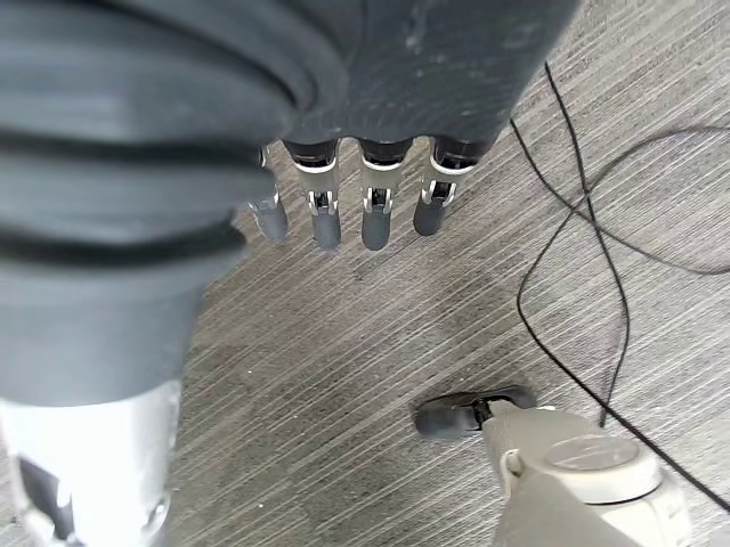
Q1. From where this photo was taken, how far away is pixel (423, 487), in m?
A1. 0.586 m

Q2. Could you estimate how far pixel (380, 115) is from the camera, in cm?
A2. 8.1 cm

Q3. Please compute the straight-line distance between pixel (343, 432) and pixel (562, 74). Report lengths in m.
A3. 0.710 m

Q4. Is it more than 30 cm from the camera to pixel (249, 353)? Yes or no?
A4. yes

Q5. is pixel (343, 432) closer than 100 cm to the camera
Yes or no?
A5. yes

